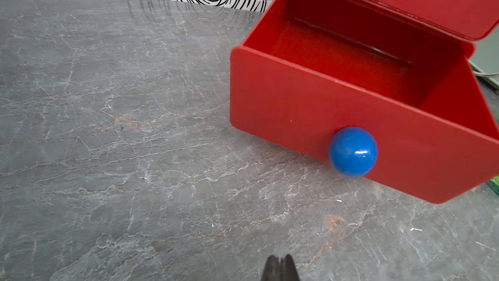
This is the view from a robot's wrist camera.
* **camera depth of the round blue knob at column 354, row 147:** 13 centimetres
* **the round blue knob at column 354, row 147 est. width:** 3 centimetres
